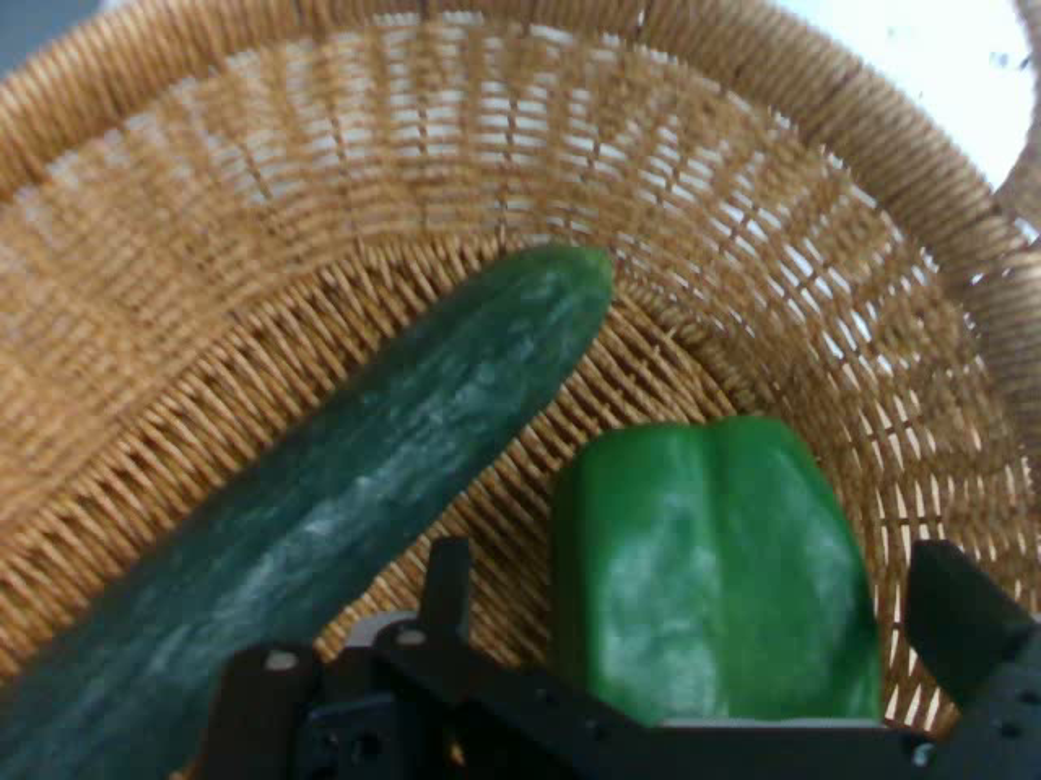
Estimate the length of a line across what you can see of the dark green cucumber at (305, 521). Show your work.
True size ~ 3.6 cm
Edges: (252, 465), (368, 586)
Size in the image = sqrt((368 - 252)**2 + (586 - 465)**2) = 168 px
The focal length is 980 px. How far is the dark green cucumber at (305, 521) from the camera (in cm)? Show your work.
Distance from the camera = focal length * true size / size in the image = 980 * 3.6 / 168 = 21.0 cm
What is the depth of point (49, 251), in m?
0.237
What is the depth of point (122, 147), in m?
0.234
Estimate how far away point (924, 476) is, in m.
0.236
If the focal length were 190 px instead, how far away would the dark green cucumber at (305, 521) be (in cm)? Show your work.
Distance from the camera = focal length * true size / size in the image = 190 * 3.6 / 168 = 4.1 cm
